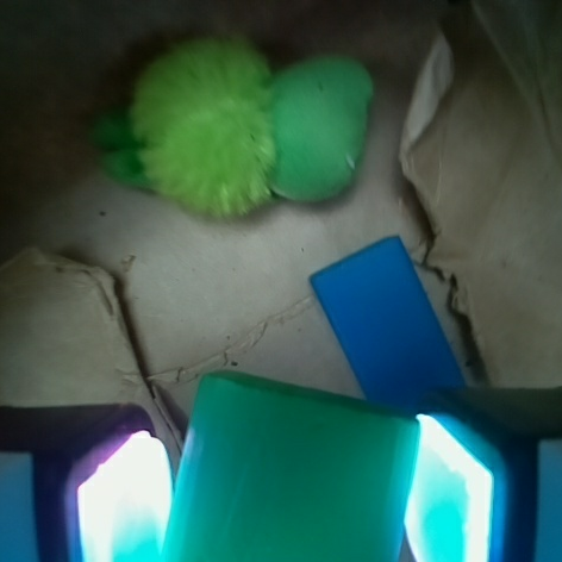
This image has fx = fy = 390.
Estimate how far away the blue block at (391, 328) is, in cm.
11.7
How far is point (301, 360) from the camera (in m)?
0.12
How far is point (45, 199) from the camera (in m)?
0.12
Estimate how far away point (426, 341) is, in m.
0.12
